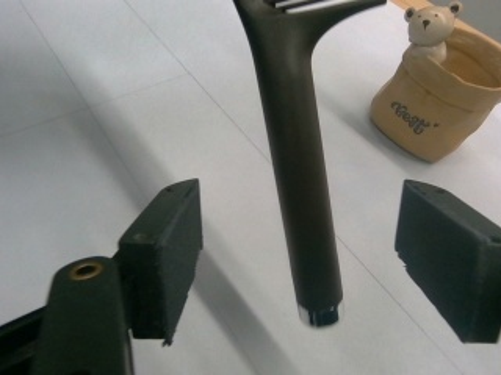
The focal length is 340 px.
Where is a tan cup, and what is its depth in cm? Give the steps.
Location: (436, 100)
Endpoints: (403, 55), (480, 124)
Size in the image = sqrt((480 - 403)^2 + (124 - 55)^2) = 103 px
Actual size ≈ 7.4 cm
Distance from the camera = focal length * actual size / size in the image = 340 * 7.4 / 103 = 24.4 cm
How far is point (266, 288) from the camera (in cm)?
20.6
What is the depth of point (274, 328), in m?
0.193
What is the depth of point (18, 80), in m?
0.282
